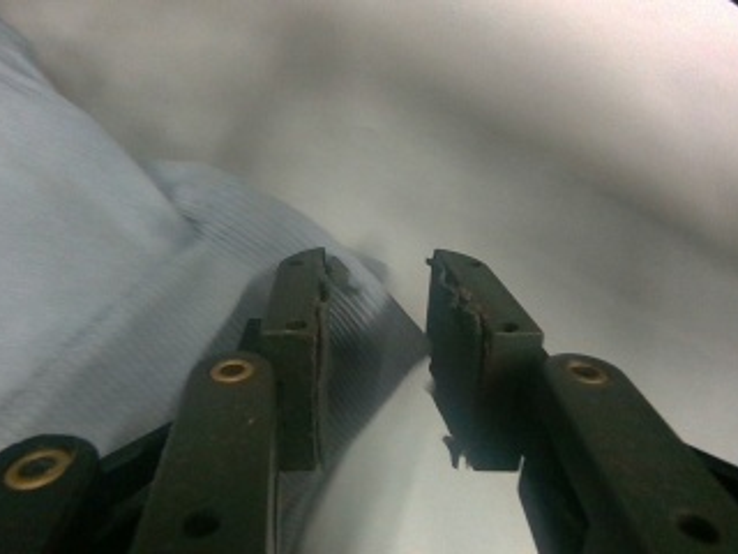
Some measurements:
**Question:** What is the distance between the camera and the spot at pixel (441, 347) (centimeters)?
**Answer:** 10.3 centimeters.

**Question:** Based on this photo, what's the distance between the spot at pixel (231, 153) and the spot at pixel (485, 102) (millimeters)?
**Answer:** 91 millimeters.

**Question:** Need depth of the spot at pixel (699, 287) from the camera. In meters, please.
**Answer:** 0.171 meters.

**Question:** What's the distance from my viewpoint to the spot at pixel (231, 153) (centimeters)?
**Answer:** 14.6 centimeters.

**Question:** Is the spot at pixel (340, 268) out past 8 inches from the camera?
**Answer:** No.

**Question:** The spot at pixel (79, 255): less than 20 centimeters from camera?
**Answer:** Yes.

